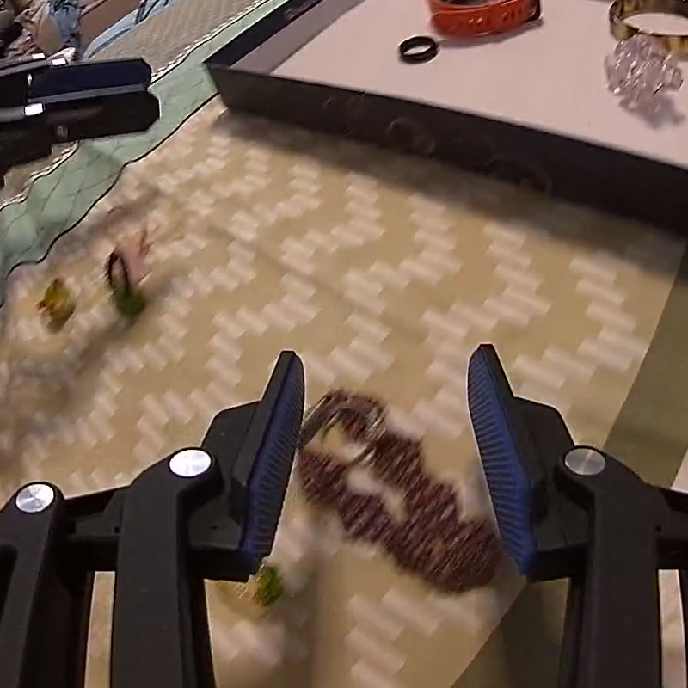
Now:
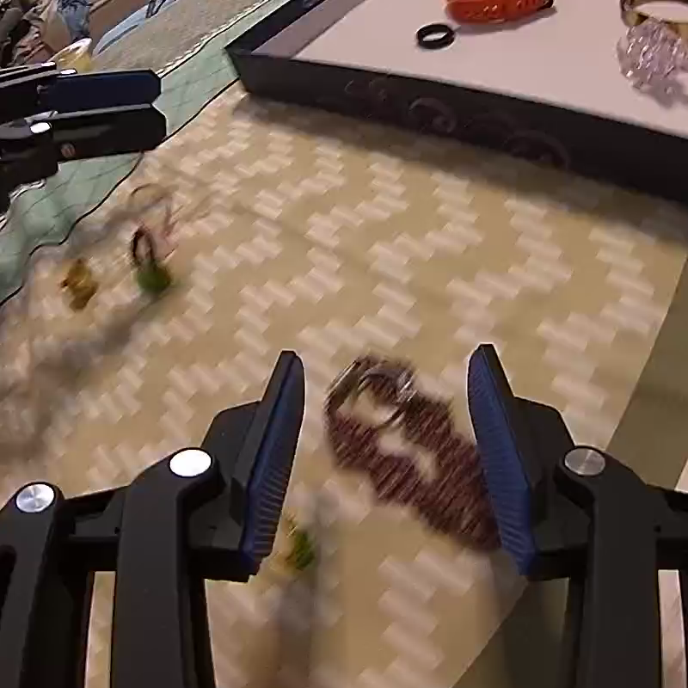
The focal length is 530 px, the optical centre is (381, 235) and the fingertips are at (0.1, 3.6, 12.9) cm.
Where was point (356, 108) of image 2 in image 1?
[334, 127]
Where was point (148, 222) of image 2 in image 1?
[124, 243]
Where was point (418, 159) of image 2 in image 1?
[396, 181]
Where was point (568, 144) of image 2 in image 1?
[550, 168]
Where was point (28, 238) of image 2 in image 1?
[8, 255]
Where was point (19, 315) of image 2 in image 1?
out of view
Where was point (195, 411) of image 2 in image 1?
[167, 440]
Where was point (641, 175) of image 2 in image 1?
[626, 201]
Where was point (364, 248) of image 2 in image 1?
[337, 276]
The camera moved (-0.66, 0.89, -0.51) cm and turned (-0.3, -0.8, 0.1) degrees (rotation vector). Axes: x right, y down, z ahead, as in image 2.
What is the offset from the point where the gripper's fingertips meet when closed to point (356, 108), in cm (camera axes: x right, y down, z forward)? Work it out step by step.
Match in image 1: (334, 127)
Lens distortion: small
Corrected for the turn = (334, 127) rotated by (0.3, 0.8, -0.1) degrees = (341, 124)
Shift in y = 124 - 108 = 16 px
Pixels from centre = 124 - 235 = -111 px
Depth = (focal length × move down - pixels from centre × move ahead) / shift = (530 × 0.89 - (-111) × (-0.51)) / 16 = (471.7 - 56.61) / 16 = 415.09 / 16 = 25.9 cm
Right of the camera = (x - centre x) × depth / focal length = (356 - 381) × 25.9 / 530 = -1.2 cm
Down from the camera = (y - centre y) × depth / focal length = (108 - 235) × 25.9 / 530 = -6.2 cm
Offset = (right, down, depth) - fingertips = (-1.2, -6.2, 25.9) - (0.1, 3.6, 12.9) = (-1.3, -9.8, 13.0) cm
Between the fingers? no
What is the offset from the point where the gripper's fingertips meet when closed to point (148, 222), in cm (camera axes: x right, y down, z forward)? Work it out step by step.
Match in image 1: (124, 243)
Lens distortion: large, but it mostly cancels out here
Corrected for the turn = (124, 243) rotated by (0.3, 0.8, -0.1) degrees = (133, 241)
Shift in y = 241 - 222 = 19 px
Pixels from centre = 241 - 235 = 6 px
Depth = (focal length × move down - pixels from centre × move ahead) / shift = (530 × 0.89 - 6 × (-0.51)) / 19 = (471.7 - (-3.06)) / 19 = 474.76 / 19 = 25.0 cm
Right of the camera ≈ -11.8 cm
Down from the camera ≈ -0.7 cm
Offset = (right, down, depth) - fingertips = (-11.8, -0.7, 25.0) - (0.1, 3.6, 12.9) = (-11.9, -4.3, 12.1) cm
Between the fingers? no
